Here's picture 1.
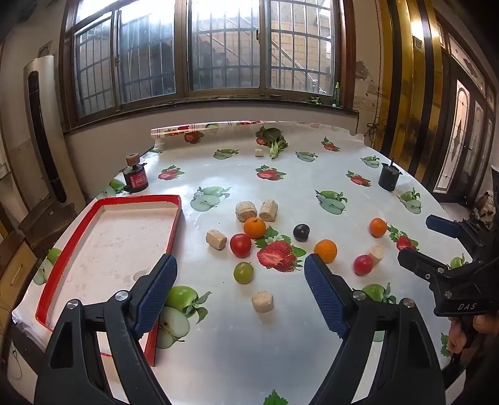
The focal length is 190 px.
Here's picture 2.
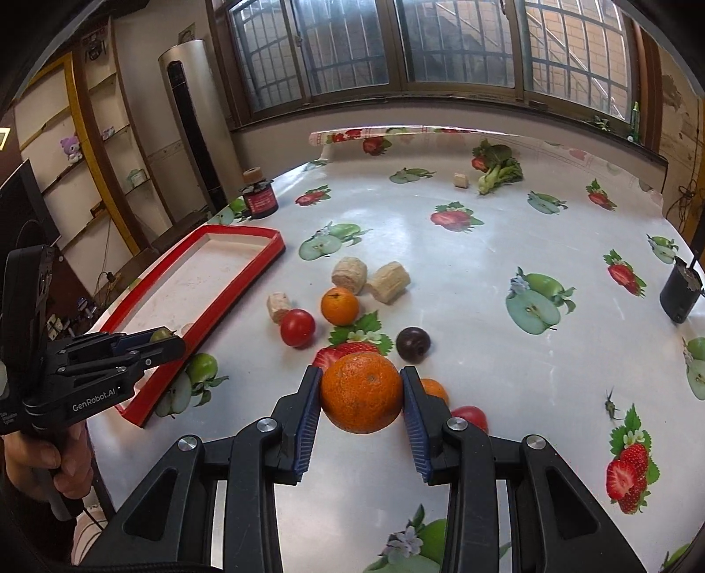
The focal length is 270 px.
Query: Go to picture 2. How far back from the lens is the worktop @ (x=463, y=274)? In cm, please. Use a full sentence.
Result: The scene depth at the worktop @ (x=463, y=274) is 27.2 cm.
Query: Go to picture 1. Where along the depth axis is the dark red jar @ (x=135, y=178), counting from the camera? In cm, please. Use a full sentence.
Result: Along the camera's viewing axis, the dark red jar @ (x=135, y=178) is 40.9 cm out.
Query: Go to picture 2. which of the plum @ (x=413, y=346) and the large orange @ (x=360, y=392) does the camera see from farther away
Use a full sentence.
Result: Of the plum @ (x=413, y=346) and the large orange @ (x=360, y=392), the more remote from the camera is the plum.
